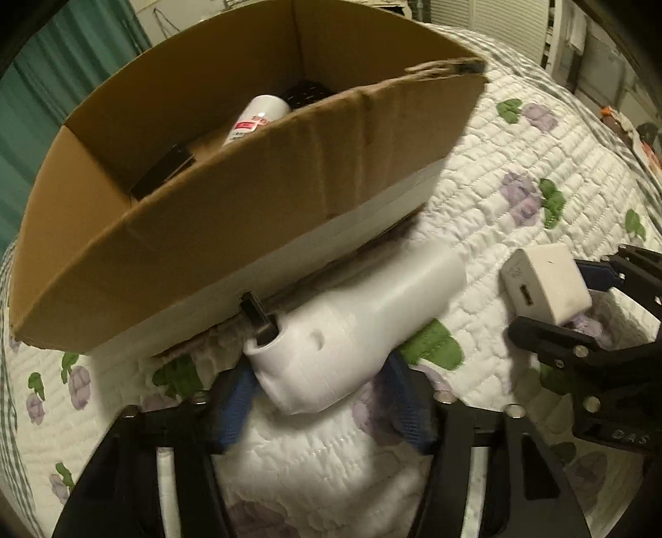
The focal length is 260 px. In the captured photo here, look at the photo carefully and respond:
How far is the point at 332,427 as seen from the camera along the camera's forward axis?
104 mm

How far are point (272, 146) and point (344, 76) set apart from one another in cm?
15.3

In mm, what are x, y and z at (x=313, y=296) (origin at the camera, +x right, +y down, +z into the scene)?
(-4, 7, 132)

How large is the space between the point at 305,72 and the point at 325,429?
0.27 meters

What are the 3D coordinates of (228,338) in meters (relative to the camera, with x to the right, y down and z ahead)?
(-0.049, 0.030, 0.128)

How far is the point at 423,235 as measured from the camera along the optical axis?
0.14 metres

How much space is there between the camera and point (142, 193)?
111 mm

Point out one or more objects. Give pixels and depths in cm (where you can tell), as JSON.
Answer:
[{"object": "box", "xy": [256, 214], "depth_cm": 6.6}, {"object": "plug", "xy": [560, 286]}]

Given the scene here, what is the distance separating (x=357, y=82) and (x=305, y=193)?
132 millimetres

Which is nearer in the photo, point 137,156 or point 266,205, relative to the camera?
point 266,205

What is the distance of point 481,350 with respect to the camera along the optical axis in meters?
0.10

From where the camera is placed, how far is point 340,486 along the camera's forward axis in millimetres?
90

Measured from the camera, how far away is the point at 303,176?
62 mm

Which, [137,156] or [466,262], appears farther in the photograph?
[137,156]

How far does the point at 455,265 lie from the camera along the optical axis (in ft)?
0.34

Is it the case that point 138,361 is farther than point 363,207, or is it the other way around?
point 138,361

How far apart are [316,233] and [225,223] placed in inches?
1.46

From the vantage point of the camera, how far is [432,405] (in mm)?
73
